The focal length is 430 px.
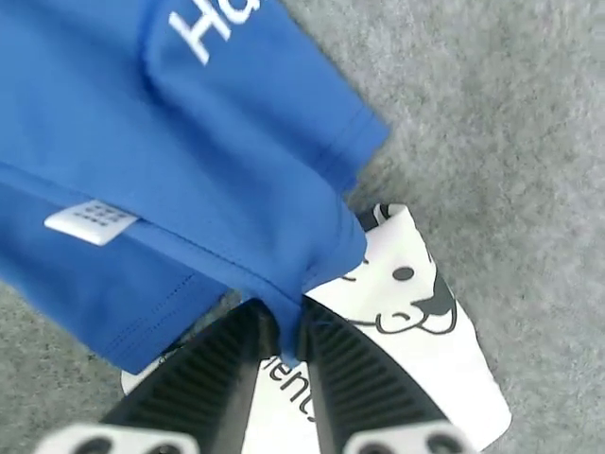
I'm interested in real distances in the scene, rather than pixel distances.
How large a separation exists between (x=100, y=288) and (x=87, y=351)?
51 millimetres

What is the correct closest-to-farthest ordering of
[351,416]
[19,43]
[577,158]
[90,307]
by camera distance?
[351,416] → [19,43] → [90,307] → [577,158]

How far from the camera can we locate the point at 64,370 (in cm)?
20.4

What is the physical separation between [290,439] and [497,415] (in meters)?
0.12

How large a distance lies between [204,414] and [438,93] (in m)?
0.18

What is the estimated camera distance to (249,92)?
16.5cm

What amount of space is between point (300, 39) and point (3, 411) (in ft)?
0.72

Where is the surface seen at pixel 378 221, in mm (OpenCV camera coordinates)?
(32, -3, 206)

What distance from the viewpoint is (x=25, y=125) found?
145 mm

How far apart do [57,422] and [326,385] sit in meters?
0.18

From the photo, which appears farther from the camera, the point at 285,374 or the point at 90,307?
the point at 285,374

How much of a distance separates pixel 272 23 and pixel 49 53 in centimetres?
7.9

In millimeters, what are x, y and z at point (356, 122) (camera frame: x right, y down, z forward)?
(19, -44, 180)

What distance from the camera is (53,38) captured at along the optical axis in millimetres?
145

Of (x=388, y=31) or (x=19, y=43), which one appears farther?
(x=388, y=31)

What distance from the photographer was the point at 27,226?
0.532 ft

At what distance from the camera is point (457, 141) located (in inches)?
8.46

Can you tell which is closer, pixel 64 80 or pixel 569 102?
pixel 64 80

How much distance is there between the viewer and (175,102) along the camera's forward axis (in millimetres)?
156

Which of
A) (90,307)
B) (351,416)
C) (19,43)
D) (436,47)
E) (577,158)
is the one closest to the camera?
(351,416)

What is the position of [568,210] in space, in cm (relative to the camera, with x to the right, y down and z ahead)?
(14.8, -1.0, 24.6)

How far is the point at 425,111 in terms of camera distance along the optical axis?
20.6 cm

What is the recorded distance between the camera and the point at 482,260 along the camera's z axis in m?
0.24
